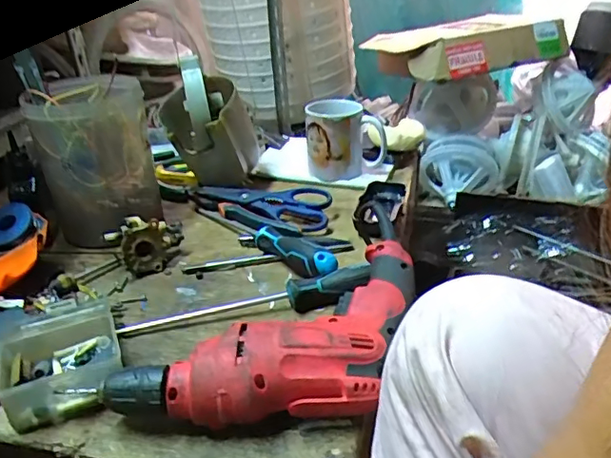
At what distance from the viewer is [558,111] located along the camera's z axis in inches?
39.50

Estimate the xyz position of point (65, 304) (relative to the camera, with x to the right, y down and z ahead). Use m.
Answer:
(-0.241, 0.076, 0.548)

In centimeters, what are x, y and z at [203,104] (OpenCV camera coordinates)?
(-14.1, -17.2, 75.5)

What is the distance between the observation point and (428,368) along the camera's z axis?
1.004ft

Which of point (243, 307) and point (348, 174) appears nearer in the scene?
point (243, 307)

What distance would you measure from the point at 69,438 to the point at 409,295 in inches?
11.92

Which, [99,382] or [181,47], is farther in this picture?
[181,47]

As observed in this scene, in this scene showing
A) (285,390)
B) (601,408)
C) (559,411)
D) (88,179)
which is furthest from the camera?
(88,179)

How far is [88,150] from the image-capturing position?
2.015 feet

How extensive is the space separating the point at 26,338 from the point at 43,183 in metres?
0.267

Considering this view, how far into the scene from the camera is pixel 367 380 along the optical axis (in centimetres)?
40.1

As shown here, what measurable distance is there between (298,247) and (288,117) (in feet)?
1.680

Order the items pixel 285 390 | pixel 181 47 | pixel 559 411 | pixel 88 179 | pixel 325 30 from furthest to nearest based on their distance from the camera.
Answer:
pixel 181 47
pixel 325 30
pixel 88 179
pixel 285 390
pixel 559 411

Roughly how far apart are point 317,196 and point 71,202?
29.8 cm

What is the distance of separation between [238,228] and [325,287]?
0.624 feet

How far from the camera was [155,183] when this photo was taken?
69.8 centimetres

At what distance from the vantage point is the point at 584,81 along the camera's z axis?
100.3 cm

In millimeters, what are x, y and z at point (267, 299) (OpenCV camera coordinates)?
(-37, 71, 544)

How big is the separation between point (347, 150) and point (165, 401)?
0.462m

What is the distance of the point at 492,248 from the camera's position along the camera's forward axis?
0.902 metres

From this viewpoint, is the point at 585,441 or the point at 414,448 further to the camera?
the point at 414,448

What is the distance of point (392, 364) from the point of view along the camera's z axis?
34.0 cm

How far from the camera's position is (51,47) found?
3.144ft
